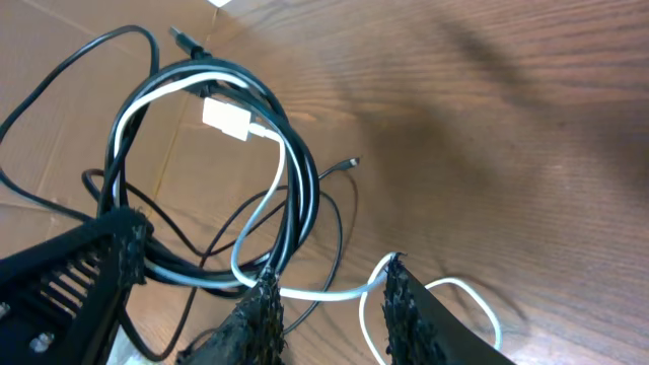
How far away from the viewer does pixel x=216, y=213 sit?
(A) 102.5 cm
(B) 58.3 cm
(B) 58.3 cm

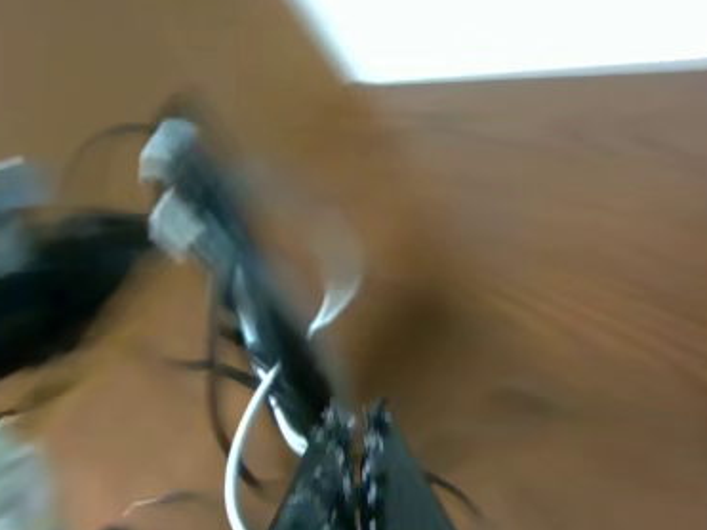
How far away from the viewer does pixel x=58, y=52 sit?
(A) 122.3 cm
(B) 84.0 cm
(B) 84.0 cm

